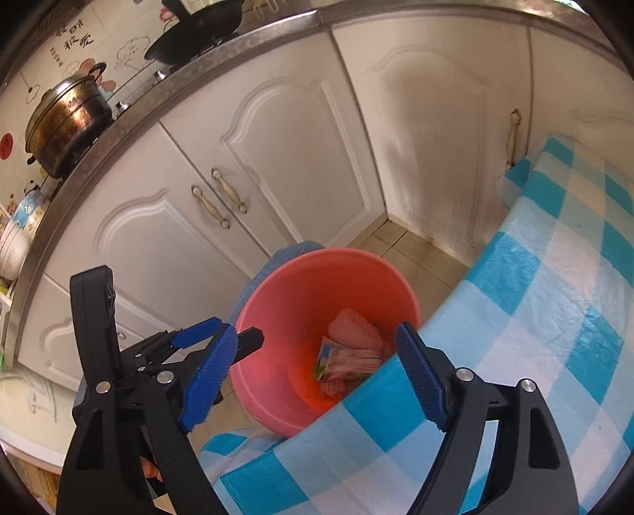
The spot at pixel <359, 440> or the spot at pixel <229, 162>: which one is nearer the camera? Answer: The spot at pixel <359, 440>.
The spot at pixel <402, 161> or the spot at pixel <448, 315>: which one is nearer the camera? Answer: The spot at pixel <448, 315>.
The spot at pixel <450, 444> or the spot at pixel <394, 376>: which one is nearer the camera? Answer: The spot at pixel <450, 444>.
